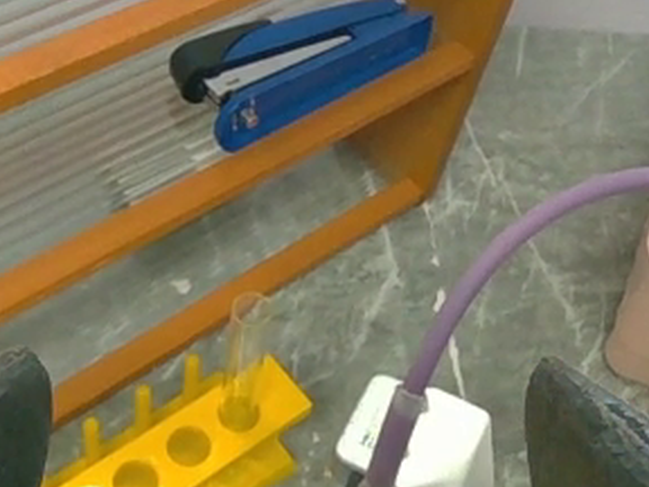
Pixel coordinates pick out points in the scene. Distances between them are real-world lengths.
The distance of the spot at pixel (152, 206) from the spot at pixel (474, 237) is about 30 cm.
The camera is separated from the spot at pixel (589, 346) by 67 cm.
The depth of the spot at pixel (147, 172) is 52 cm.
In camera coordinates, the spot at pixel (192, 136) has a depth of 53 cm.
The distance between the lens and the spot at pixel (481, 192) is 74 cm.
